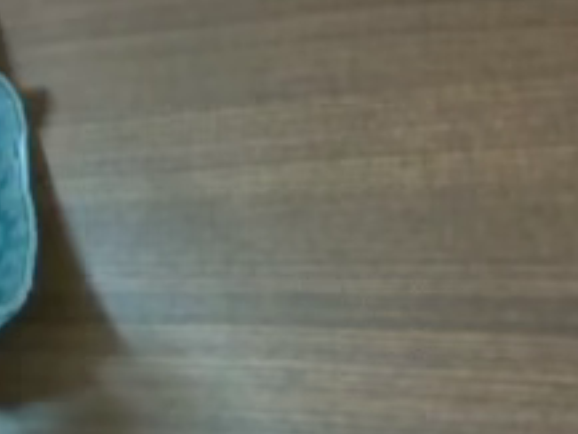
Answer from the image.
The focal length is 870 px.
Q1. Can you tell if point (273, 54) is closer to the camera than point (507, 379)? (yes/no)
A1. No

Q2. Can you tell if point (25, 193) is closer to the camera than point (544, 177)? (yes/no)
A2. No

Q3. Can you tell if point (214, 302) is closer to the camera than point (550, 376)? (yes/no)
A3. No

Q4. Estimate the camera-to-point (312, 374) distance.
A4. ~31.2 centimeters

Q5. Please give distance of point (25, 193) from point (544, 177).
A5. ~21.3 centimeters

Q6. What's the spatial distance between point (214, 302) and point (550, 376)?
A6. ~12.5 centimeters

